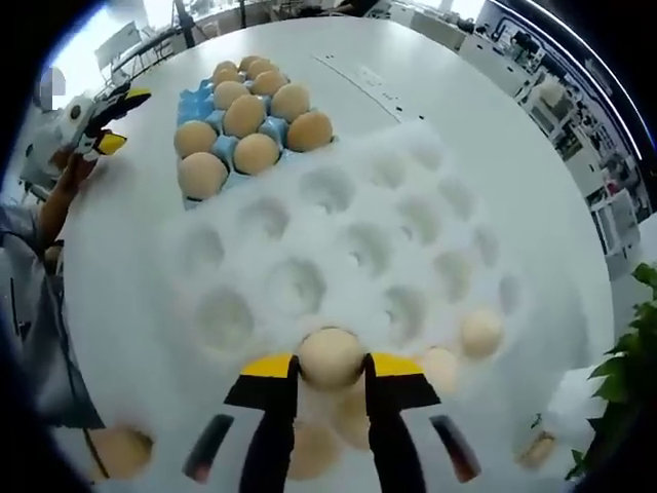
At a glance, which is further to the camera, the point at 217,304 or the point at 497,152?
the point at 497,152

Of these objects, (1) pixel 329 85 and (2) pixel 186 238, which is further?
(1) pixel 329 85

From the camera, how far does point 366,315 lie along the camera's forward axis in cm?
13.5

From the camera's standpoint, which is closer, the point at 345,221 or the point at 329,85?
the point at 345,221

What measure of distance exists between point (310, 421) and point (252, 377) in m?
0.057

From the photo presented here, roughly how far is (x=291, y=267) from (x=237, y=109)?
0.157 m

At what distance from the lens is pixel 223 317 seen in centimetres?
12.2

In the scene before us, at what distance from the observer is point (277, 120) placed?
16.7 cm

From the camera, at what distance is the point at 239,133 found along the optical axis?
16.4 cm

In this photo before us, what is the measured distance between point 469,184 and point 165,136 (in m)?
0.384

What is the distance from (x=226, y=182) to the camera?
0.152 m

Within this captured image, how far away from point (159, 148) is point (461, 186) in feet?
1.198

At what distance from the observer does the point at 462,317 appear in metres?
0.136

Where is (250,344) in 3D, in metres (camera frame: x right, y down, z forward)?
(-0.049, 0.055, 0.119)

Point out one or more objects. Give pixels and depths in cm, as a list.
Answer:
- white egg tray (350, 247): 14.8 cm

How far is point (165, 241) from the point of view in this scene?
134 mm

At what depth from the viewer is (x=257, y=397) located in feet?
0.223

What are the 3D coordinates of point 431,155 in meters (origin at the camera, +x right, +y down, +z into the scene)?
(0.097, -0.097, 0.178)
